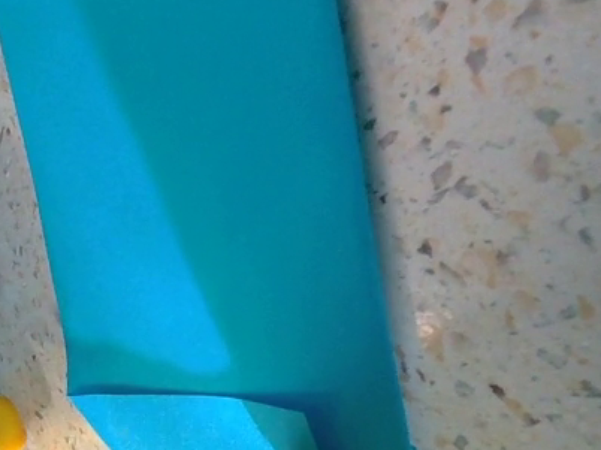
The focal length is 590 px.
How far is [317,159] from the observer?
3.32 inches

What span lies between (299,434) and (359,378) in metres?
0.02

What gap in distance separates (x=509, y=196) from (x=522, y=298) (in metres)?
0.01

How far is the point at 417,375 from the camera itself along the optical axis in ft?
0.27

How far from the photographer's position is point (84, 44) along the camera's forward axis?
0.378 feet

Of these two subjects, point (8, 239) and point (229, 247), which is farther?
point (8, 239)

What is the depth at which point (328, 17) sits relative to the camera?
8.0cm

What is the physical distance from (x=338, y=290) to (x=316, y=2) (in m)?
0.04

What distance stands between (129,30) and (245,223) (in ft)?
0.14

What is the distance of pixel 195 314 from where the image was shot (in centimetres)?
10.7

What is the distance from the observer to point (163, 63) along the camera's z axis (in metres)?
0.10

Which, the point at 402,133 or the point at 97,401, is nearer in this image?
the point at 402,133

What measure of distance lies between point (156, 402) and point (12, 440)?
0.07 m

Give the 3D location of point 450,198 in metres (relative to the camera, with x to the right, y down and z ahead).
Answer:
(0.019, -0.003, 0.075)

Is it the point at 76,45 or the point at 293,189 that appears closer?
the point at 293,189

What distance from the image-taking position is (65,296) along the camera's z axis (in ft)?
0.46

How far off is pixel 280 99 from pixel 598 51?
0.04 m

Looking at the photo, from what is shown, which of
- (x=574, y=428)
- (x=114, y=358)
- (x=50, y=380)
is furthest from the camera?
(x=50, y=380)

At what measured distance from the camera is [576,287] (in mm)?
67

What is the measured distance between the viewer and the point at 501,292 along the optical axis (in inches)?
2.86

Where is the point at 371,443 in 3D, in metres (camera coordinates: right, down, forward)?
(0.011, 0.033, 0.086)

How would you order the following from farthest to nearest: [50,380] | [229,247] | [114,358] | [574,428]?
[50,380] → [114,358] → [229,247] → [574,428]

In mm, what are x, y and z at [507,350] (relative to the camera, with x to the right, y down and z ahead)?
(26, 16, 73)
